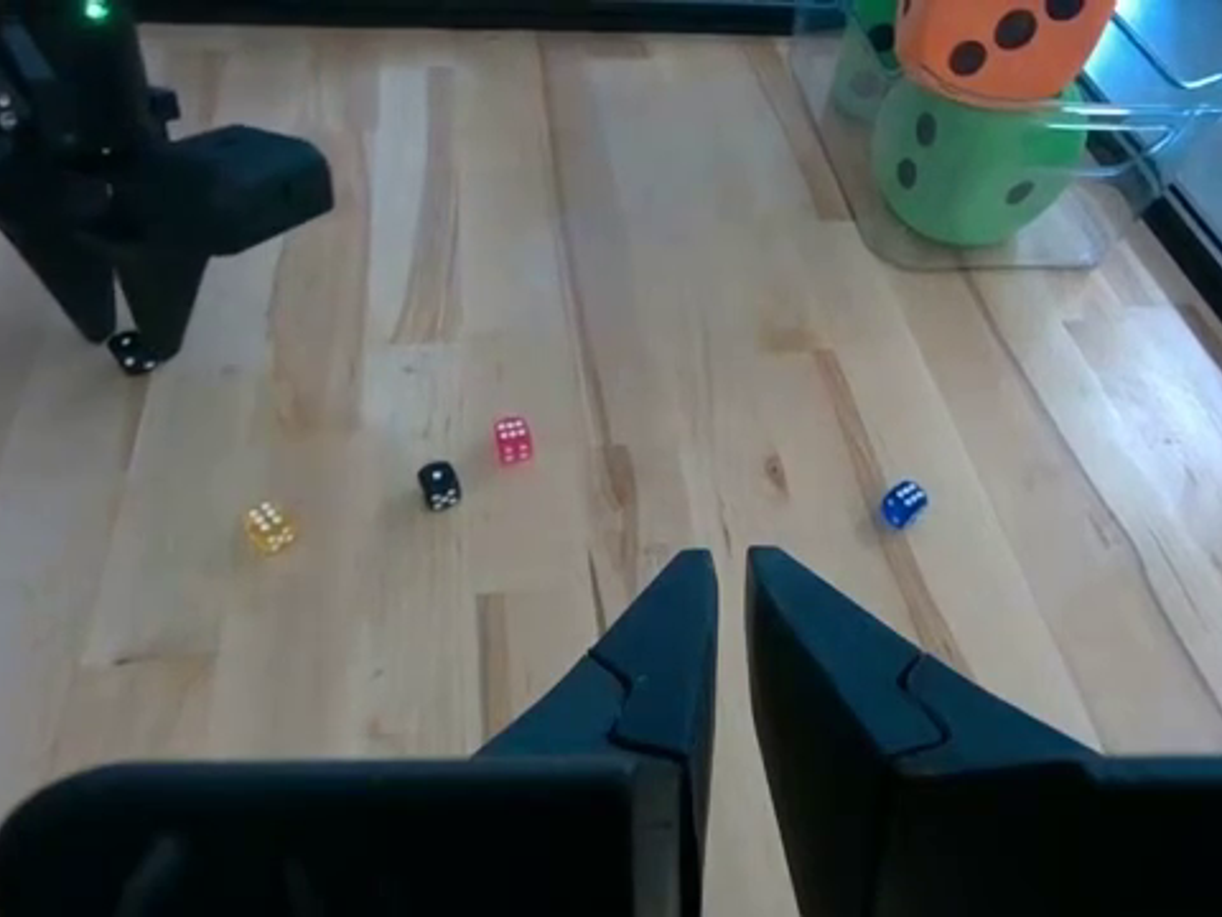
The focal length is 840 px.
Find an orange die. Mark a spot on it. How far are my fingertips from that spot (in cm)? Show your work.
Where the fingertips would meet: at (749, 598), depth ≈ 10.9 cm
Orange die: at (991, 49), depth ≈ 36.8 cm
Forward = object depth − fingertip depth = 36.8 − 10.9 = 25.9 cm
Right of the fingertips ≈ 13.4 cm
Down from the fingertips ≈ -20.0 cm
Straight-line distance = √(forward² + right² + down²) = √(25.9² + 13.4² + (-20.0)²) = 35.4 cm
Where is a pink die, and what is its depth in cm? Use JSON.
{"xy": [510, 434], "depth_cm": 34.3}
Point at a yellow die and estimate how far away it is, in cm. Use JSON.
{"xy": [268, 526], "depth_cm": 31.0}
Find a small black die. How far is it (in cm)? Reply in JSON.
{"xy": [436, 475], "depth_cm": 32.2}
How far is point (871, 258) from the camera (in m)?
0.450
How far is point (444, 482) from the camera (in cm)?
32.2
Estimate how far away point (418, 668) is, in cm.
28.9
